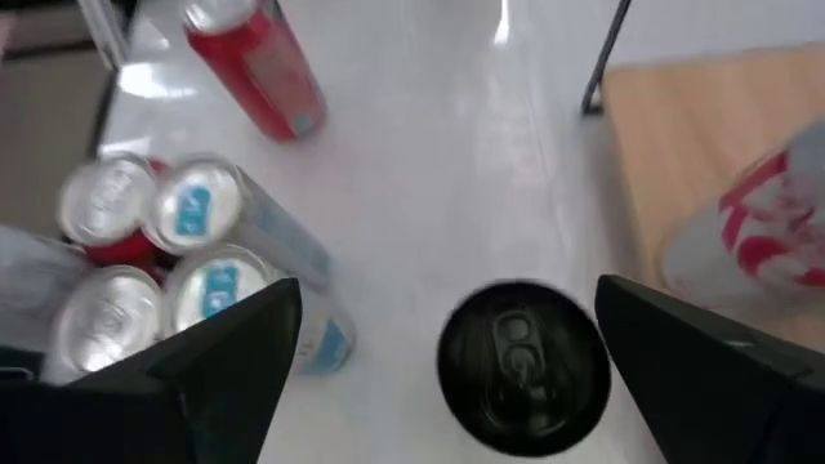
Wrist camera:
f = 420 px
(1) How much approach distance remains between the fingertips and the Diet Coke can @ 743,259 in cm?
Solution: ~6.0 centimetres.
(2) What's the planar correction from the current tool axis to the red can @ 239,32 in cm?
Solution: 11.4 centimetres to the left; 8.0 centimetres up.
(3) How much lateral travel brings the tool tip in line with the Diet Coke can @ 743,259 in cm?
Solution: 12.7 centimetres to the right.
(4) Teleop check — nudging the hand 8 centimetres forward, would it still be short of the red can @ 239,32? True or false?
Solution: True.
